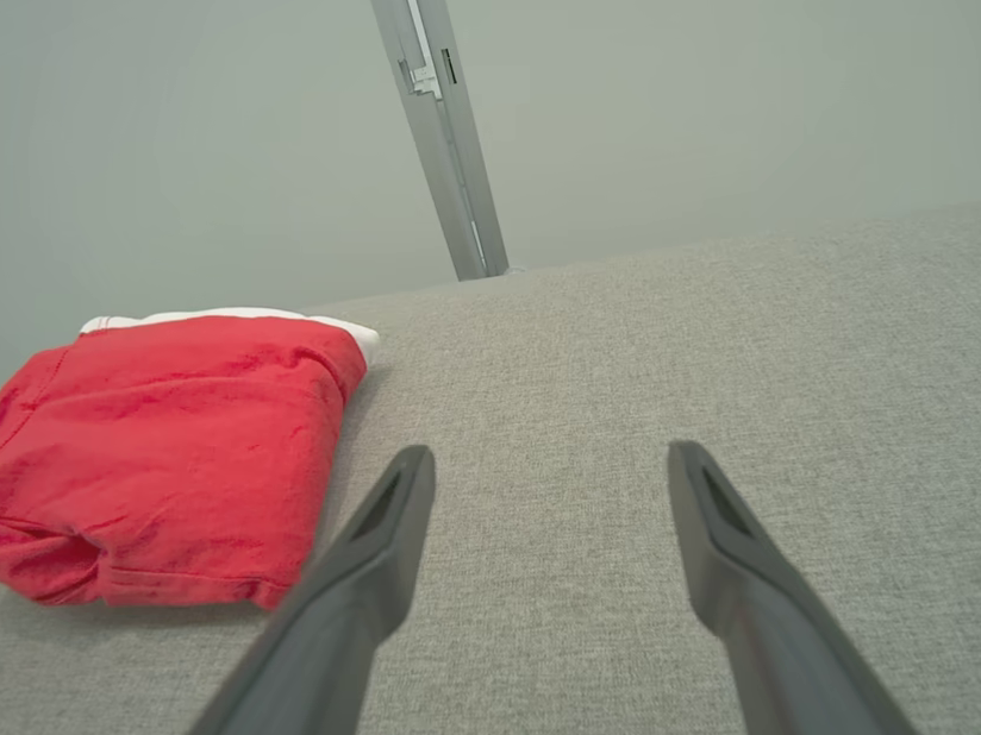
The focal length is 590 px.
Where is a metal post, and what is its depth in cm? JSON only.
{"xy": [441, 132], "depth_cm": 69.1}
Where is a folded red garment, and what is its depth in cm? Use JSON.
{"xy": [150, 466], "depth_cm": 22.6}
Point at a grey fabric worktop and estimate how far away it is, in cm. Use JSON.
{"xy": [898, 383], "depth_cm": 25.3}
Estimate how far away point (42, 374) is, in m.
0.29
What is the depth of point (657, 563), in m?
0.20
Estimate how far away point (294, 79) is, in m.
0.67
